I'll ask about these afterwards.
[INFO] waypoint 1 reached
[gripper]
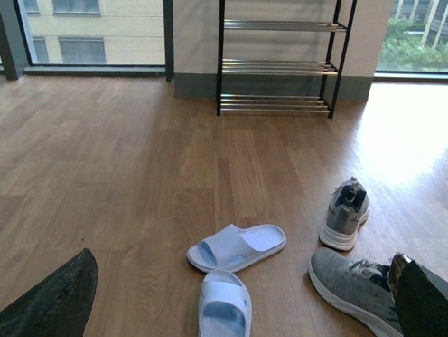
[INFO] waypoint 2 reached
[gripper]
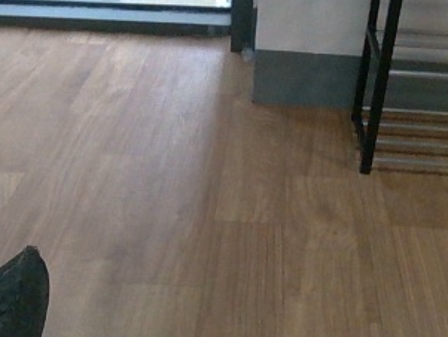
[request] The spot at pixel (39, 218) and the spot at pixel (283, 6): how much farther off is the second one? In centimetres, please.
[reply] It's 24.6 centimetres farther away.
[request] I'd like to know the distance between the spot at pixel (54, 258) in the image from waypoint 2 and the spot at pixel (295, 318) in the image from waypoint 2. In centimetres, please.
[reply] They're about 33.9 centimetres apart.
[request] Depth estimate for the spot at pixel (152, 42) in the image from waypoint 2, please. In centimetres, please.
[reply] The spot at pixel (152, 42) in the image from waypoint 2 sits about 145.2 centimetres away.
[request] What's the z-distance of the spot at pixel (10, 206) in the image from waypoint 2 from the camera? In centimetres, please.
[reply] It's about 91.9 centimetres away.
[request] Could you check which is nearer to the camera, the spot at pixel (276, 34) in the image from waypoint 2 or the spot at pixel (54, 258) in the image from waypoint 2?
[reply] It looks like the spot at pixel (54, 258) in the image from waypoint 2 is nearer.
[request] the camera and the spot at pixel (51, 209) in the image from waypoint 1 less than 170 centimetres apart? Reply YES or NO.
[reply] YES.
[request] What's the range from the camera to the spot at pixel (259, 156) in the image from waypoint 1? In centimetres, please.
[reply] I'd say 122.3 centimetres.
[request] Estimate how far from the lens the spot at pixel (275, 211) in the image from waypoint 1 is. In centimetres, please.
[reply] Its depth is about 96.5 centimetres.
